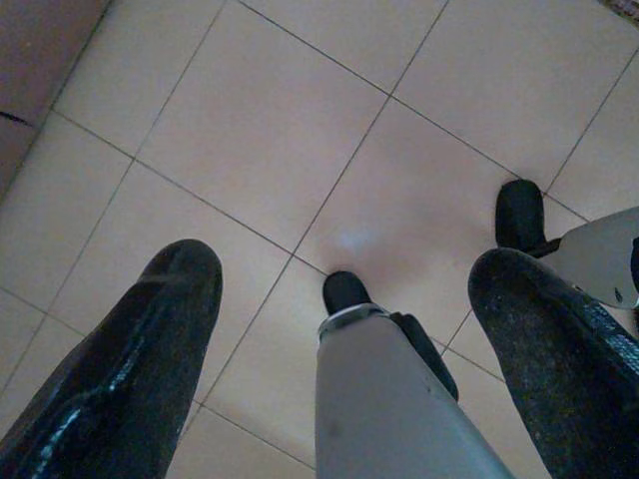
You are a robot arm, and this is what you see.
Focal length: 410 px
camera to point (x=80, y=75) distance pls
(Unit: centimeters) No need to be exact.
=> about 64 cm
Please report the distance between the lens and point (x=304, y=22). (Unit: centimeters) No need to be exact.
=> about 63 cm
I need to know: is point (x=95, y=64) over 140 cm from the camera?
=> no
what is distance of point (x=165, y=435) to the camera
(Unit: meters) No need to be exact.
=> about 0.07 m
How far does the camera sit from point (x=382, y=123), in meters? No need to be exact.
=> about 0.64 m
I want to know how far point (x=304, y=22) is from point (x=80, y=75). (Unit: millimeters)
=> about 365 mm
